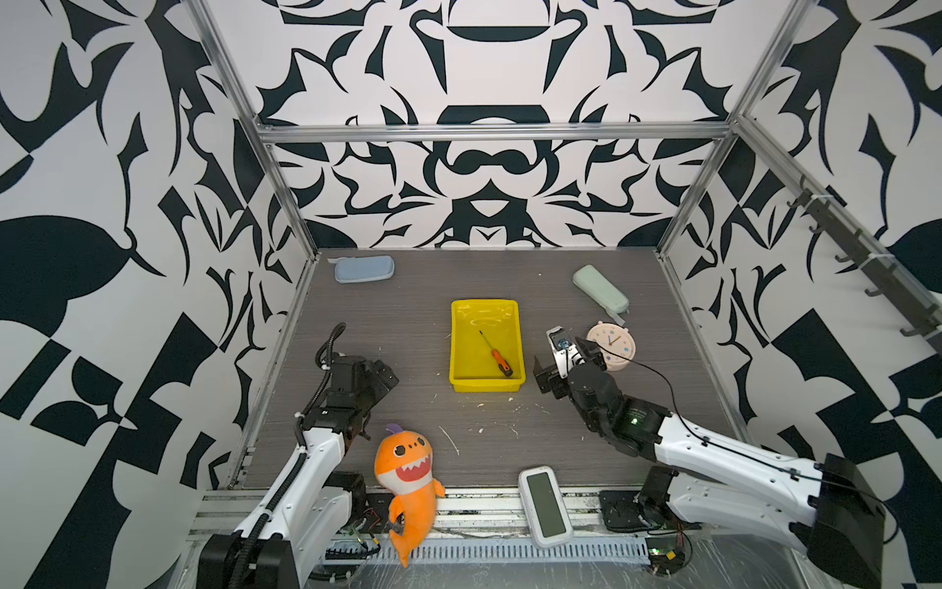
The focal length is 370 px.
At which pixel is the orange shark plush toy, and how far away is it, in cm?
(403, 460), 74.5 cm
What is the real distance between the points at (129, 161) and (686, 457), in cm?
97.7
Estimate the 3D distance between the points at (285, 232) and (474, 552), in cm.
98.8
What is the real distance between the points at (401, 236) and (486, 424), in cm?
67.3
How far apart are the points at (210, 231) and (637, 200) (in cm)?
113.4
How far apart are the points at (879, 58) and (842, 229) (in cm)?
28.4
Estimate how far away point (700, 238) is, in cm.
109.8
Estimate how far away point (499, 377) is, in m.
0.94
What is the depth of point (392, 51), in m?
0.82
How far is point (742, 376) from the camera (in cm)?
91.2
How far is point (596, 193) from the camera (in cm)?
112.8
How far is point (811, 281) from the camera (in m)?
0.74
